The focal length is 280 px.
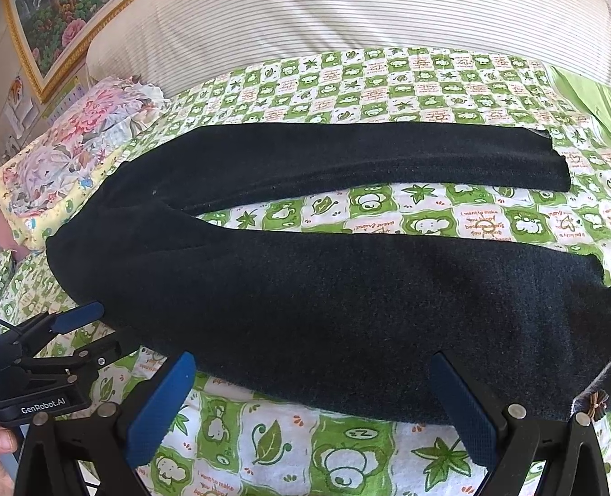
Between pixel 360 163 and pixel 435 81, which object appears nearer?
pixel 360 163

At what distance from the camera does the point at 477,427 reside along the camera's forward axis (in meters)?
0.06

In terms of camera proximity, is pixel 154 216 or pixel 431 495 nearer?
pixel 431 495

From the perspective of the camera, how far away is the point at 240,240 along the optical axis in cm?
23.1

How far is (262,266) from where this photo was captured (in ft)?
0.65

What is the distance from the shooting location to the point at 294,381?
0.446ft

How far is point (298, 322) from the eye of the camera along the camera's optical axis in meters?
0.16

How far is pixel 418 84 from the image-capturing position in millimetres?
354

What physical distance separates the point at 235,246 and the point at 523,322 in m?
0.21

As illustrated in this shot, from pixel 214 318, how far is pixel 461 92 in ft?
1.40

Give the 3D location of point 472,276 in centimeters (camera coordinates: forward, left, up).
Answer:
(13.6, -9.4, -1.5)

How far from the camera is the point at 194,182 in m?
0.33

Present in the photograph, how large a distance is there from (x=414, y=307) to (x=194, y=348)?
14.4 centimetres

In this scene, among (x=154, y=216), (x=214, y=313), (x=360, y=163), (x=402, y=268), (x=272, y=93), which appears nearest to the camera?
(x=402, y=268)

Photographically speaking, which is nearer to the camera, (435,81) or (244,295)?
(244,295)

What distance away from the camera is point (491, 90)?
303 mm

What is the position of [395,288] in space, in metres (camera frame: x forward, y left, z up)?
(0.153, -0.052, -0.023)

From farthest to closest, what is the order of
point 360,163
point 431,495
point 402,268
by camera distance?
point 360,163
point 402,268
point 431,495

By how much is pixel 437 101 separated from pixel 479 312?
1.044 ft

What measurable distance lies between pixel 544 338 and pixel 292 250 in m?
0.17

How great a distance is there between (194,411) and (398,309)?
0.469ft

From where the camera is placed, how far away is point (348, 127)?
30.8 cm

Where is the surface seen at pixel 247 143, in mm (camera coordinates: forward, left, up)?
(333, 73, 134)
